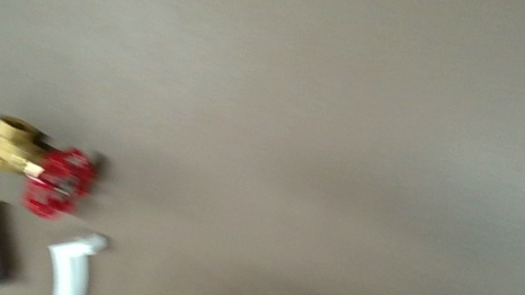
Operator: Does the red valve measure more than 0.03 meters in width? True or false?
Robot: true
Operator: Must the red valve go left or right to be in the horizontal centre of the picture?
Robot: right
